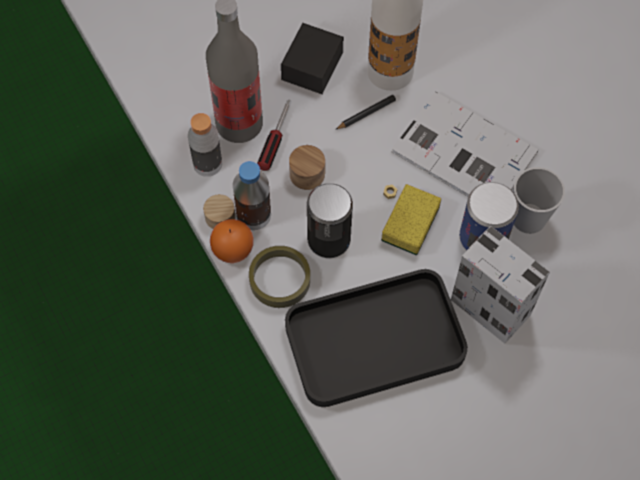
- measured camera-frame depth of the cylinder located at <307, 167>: 1.76 m
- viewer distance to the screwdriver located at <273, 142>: 1.80 m
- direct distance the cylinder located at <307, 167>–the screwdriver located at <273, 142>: 0.08 m
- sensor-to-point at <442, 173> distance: 1.79 m
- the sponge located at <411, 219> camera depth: 1.74 m
